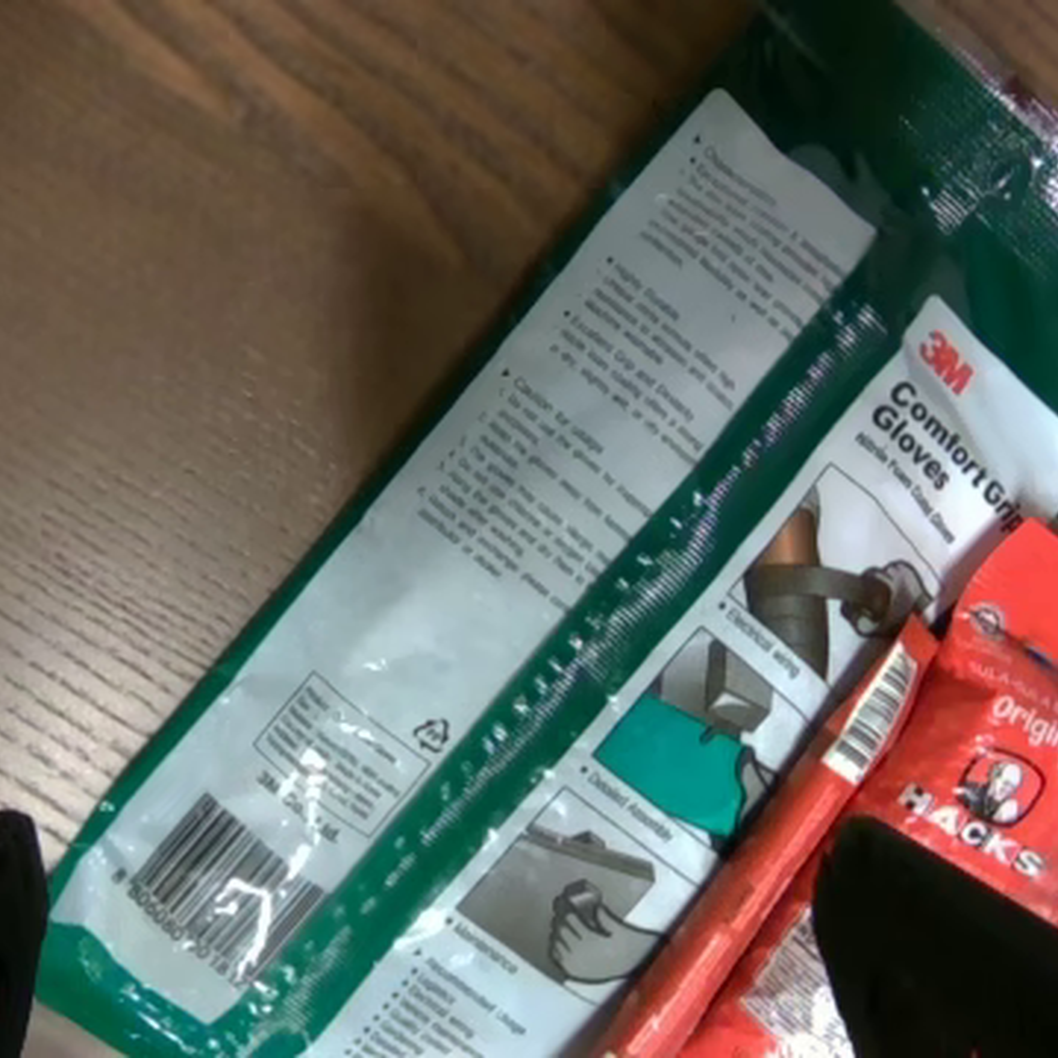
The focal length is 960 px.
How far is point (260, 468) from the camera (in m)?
0.22
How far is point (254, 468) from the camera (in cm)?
22.2
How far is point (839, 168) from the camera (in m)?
0.21
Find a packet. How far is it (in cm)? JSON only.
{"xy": [859, 339], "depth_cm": 21.5}
